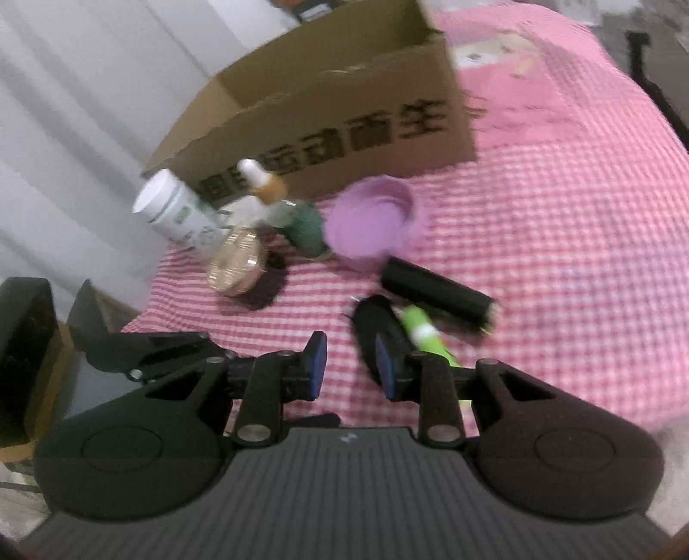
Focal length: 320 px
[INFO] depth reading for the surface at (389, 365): 10 centimeters.
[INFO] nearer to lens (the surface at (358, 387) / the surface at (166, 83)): The surface at (358, 387).
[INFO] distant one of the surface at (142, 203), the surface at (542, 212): The surface at (142, 203).
